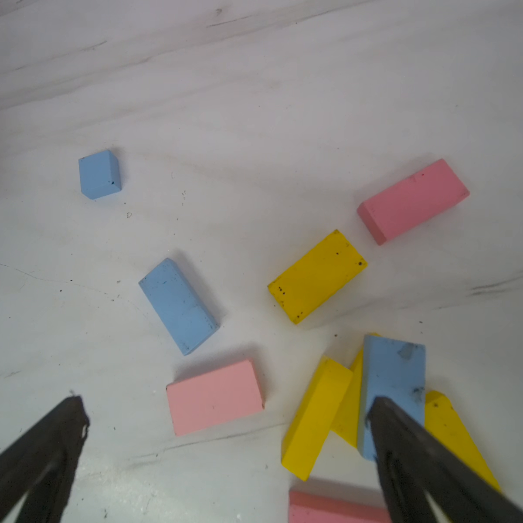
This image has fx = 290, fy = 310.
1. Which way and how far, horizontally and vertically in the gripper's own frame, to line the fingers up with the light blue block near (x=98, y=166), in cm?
Left 10.7 centimetres; up 3.8 centimetres
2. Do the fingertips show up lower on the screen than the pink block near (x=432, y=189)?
Yes
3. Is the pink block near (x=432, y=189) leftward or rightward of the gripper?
Right
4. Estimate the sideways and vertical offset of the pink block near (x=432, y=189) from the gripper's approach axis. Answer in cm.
Right 13.8 centimetres; up 3.5 centimetres
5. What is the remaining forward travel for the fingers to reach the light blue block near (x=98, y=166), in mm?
185 millimetres
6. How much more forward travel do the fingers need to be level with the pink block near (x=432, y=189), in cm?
13.0 centimetres
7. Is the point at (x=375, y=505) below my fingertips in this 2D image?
Yes
